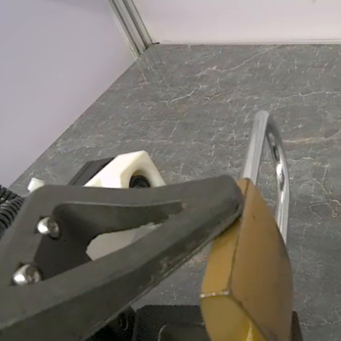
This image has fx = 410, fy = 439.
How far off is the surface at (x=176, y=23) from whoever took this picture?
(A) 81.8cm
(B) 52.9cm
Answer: (A)
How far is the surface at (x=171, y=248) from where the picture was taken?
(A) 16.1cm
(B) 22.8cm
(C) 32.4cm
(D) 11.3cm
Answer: (D)
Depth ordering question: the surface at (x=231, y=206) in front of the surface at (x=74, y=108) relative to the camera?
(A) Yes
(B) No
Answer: (A)
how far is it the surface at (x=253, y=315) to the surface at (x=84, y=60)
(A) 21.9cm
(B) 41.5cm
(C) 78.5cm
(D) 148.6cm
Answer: (C)
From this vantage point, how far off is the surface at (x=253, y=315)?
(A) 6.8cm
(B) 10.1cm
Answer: (B)
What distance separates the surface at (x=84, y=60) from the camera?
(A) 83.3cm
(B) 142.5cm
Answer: (A)
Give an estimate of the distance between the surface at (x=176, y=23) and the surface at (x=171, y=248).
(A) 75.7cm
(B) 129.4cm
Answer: (A)
